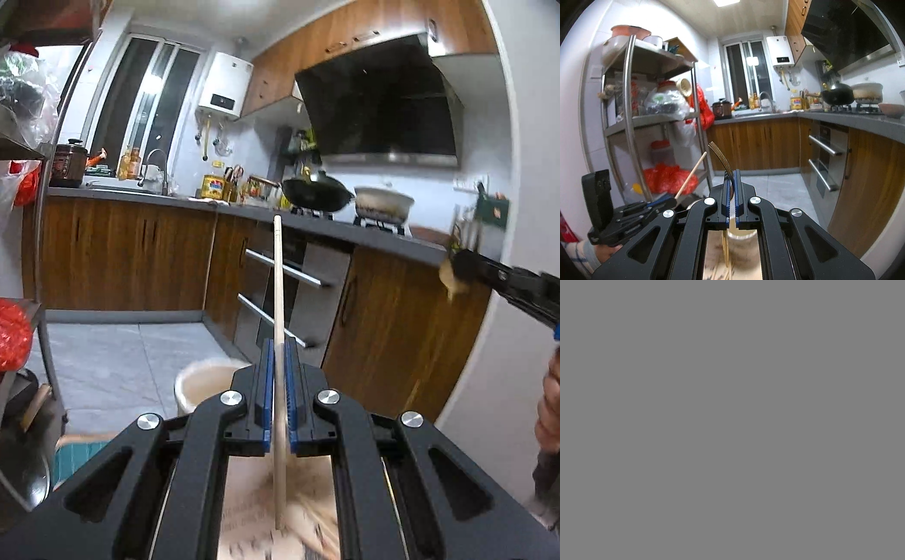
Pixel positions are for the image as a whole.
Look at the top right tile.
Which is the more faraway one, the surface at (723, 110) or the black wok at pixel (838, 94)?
The surface at (723, 110) is the farther one.
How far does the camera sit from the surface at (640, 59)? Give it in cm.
I'd estimate 49.4 centimetres.
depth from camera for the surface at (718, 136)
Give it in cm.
172.3 centimetres from the camera.
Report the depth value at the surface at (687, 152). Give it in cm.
Roughly 134.4 centimetres.
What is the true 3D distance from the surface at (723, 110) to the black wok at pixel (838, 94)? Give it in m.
Roughly 1.391 metres.
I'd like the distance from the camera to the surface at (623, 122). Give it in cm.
Around 37.2 centimetres.
